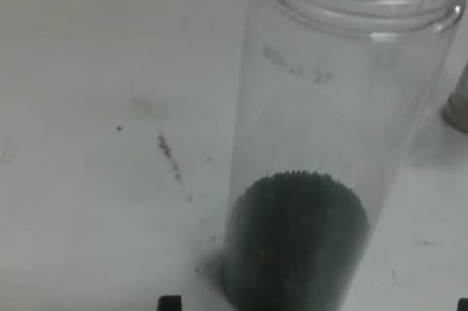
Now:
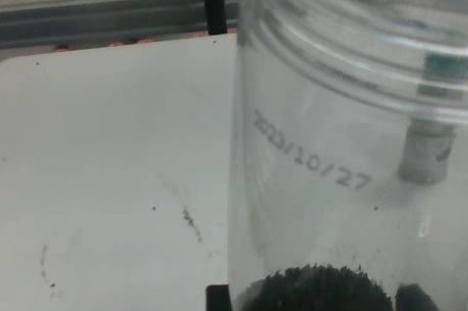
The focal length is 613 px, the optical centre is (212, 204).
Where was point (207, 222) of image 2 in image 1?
[188, 155]
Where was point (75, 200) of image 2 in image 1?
[13, 104]
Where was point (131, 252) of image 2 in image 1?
[83, 182]
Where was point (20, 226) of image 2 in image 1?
out of view
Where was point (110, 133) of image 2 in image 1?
[69, 27]
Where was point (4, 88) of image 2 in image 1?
out of view
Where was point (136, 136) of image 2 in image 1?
[104, 35]
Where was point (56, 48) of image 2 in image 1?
out of view
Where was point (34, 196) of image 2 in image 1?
out of view
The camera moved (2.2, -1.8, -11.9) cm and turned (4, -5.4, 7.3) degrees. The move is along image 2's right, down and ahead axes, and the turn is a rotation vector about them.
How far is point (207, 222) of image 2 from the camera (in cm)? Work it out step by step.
Match in image 1: (188, 155)
Lens distortion: small
Without the rotation = (188, 155) rotated by (-4, 5.4, -7.3) degrees = (242, 198)
Parallax in x = 242 - 207 = 35 px
Pixels from centre = 242 - 212 = 30 px
Depth = (focal length · move right - pixels from centre · move ahead) / parallax = (613 · 2.2 - 30 · (-11.9)) / 35 = (1348.6 - (-357)) / 35 = 1705.6 / 35 = 48.7 cm
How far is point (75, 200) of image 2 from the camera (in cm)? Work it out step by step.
Match in image 1: (13, 104)
Lens distortion: small
Without the rotation = (13, 104) rotated by (-4, 5.4, -7.3) degrees = (68, 171)
Parallax in y = 171 - 200 = -29 px
Pixels from centre = 171 - 204 = -33 px
Depth = (focal length · move down - pixels from centre · move ahead) / parallax = (613 · (-1.8) - (-33) · (-11.9)) / (-29) = (-1103.4 - 392.7) / (-29) = -1496.1 / (-29) = 51.6 cm
